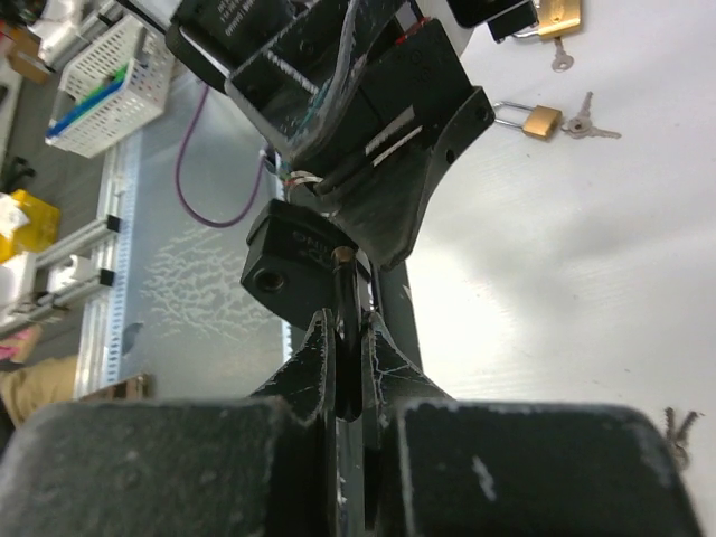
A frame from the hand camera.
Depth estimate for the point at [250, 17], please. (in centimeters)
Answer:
Around 23.3 cm
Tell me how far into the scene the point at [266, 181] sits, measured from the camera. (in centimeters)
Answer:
Around 62.3 cm
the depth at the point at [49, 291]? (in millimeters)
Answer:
Around 871 mm
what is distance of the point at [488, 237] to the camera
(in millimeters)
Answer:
Around 432 mm
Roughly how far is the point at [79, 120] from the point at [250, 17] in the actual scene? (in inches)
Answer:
Around 29.8 in
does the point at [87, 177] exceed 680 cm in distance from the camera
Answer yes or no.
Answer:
No
